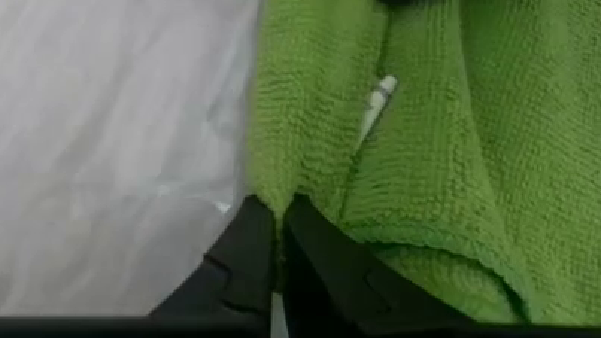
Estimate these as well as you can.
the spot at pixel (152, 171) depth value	3.8 in.
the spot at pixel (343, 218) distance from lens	4.3 in.
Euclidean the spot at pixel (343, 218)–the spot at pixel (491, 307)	1.4 in.
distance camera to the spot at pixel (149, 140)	3.9 in.
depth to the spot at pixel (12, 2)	3.7 in.
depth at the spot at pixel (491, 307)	4.4 in.
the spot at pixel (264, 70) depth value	4.1 in.
